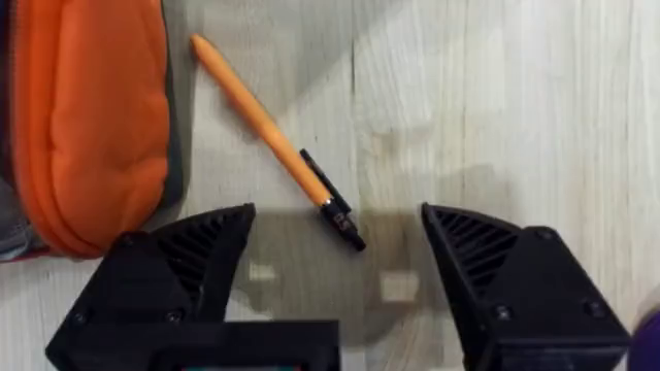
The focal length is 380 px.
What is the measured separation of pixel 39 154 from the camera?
139 mm

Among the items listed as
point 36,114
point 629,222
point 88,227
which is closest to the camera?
point 36,114

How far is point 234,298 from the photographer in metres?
0.207

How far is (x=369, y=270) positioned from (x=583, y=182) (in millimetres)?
142

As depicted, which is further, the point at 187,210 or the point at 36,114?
the point at 187,210

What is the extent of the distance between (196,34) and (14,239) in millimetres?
128

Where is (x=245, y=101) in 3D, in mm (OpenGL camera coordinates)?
(-47, 42, -201)

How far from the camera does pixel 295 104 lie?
0.211m

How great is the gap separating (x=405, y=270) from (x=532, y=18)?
0.556 feet

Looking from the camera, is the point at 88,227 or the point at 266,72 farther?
the point at 266,72

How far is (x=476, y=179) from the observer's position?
22.3 centimetres

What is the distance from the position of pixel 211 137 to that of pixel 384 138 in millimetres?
96

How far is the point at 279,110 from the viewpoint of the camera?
0.689ft

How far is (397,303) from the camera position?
0.712 feet

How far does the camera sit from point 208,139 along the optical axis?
0.676ft

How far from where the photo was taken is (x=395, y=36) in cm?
21.8

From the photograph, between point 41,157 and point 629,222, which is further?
point 629,222

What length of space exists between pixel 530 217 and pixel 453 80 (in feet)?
0.309

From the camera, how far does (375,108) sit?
216 millimetres

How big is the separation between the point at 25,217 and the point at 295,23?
159 millimetres

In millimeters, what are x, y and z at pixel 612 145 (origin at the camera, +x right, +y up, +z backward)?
(171, 21, -232)

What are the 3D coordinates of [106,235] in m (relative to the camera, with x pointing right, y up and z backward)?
(-0.104, -0.025, -0.172)

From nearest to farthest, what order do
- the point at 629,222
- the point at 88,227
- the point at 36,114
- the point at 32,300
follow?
the point at 36,114, the point at 88,227, the point at 32,300, the point at 629,222
